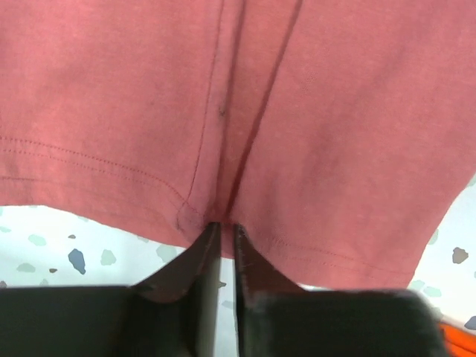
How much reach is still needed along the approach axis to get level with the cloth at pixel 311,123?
3.3 centimeters
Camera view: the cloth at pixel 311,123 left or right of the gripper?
right
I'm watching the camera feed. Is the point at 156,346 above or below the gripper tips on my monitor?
below
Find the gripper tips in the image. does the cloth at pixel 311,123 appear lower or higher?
higher
